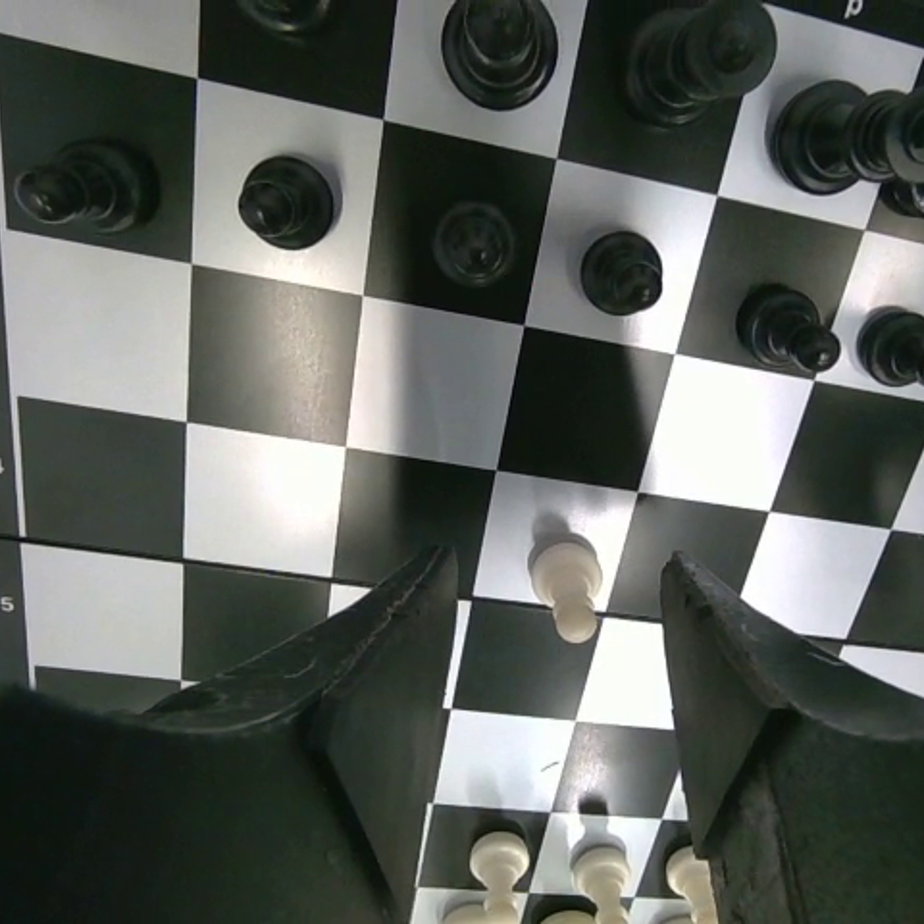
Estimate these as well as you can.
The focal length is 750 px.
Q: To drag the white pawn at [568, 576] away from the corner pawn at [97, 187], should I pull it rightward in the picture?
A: yes
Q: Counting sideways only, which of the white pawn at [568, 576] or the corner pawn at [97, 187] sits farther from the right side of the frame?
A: the corner pawn
